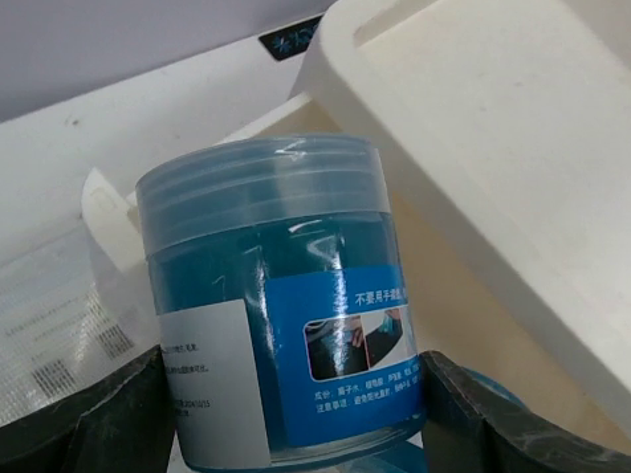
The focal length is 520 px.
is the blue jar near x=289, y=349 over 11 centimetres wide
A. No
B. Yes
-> A
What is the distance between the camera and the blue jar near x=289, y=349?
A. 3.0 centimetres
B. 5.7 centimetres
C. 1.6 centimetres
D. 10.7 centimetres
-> D
